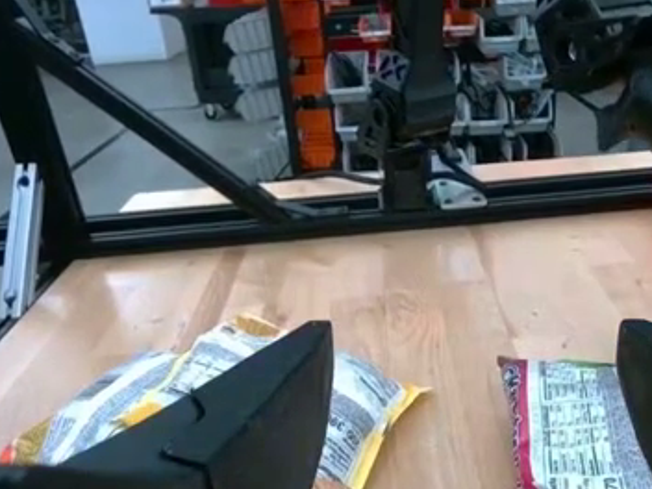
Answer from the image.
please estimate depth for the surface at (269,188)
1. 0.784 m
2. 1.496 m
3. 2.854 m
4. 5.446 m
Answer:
1
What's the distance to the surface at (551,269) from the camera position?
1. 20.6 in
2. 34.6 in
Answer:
1
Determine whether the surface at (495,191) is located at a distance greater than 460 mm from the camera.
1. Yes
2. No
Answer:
1
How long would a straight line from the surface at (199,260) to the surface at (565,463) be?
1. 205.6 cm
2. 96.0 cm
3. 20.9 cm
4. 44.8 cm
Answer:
4
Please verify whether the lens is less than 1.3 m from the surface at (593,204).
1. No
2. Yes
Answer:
2
